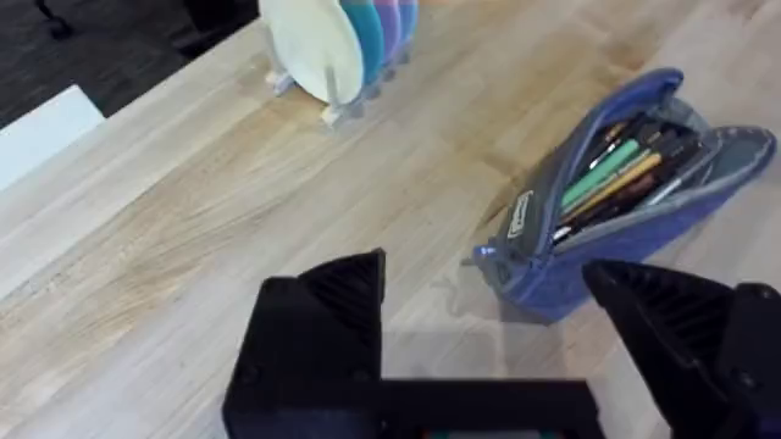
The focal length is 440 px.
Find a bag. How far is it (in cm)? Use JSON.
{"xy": [530, 267], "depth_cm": 30.3}
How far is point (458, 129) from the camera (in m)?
0.417
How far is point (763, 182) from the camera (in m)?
0.406
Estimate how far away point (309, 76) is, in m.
0.397
